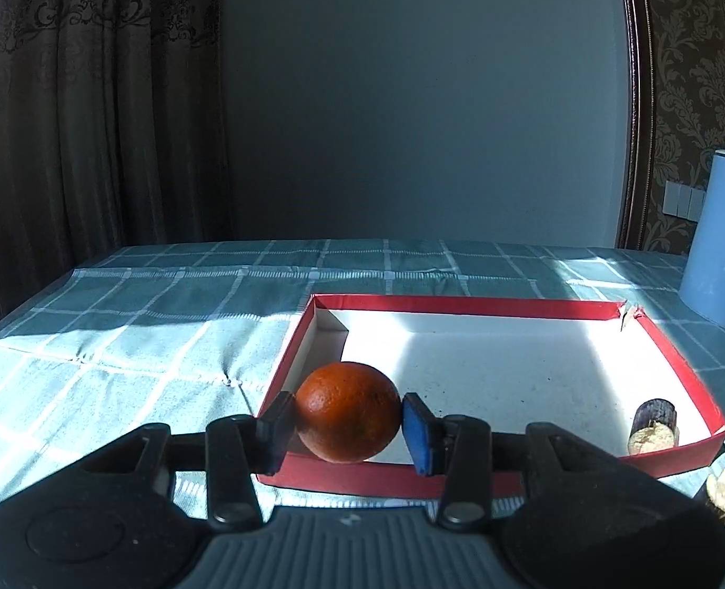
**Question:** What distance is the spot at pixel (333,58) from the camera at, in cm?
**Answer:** 102

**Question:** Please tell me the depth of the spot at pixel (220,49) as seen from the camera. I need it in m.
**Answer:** 1.07

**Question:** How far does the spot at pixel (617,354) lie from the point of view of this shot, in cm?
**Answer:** 31

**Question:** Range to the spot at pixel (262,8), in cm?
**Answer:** 99

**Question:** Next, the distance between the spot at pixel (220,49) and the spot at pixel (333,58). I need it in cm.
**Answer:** 41

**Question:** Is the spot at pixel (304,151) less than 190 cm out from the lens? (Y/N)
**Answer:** Y

